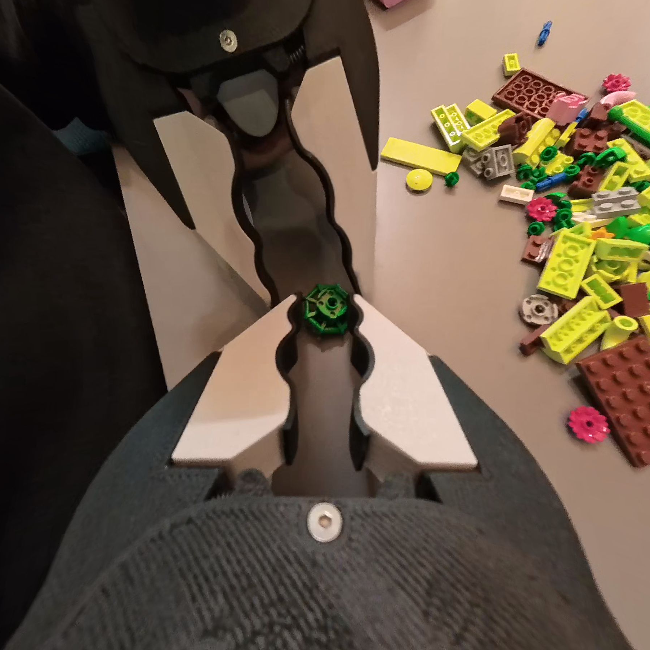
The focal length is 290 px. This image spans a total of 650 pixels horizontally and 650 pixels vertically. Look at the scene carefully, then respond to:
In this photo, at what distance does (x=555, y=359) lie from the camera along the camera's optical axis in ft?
0.455

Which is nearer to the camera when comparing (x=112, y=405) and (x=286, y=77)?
(x=286, y=77)

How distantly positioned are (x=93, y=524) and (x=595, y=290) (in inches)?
8.03

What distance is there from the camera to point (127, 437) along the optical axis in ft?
0.224

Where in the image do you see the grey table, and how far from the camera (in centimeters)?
(448,312), 15.4 centimeters

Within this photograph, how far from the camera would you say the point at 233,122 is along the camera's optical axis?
0.137 m

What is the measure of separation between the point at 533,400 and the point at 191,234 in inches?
8.44

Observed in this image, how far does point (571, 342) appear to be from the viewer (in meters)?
0.134

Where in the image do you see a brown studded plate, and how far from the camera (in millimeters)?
[631, 398], 125 millimeters

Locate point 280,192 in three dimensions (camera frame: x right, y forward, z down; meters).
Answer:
(-0.030, 0.190, -0.088)

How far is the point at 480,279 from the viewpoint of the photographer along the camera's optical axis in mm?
158

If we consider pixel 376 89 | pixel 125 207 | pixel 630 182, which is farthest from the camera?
pixel 125 207

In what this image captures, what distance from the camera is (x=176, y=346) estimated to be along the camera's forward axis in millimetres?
166

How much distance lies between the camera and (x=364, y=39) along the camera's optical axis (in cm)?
10.3

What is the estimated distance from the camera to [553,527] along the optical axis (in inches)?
2.10

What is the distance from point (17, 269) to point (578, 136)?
316 millimetres

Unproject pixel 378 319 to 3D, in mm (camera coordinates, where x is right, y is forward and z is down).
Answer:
(20, 111, -3)

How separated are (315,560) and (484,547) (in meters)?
0.027

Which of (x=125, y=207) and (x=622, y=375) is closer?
(x=622, y=375)
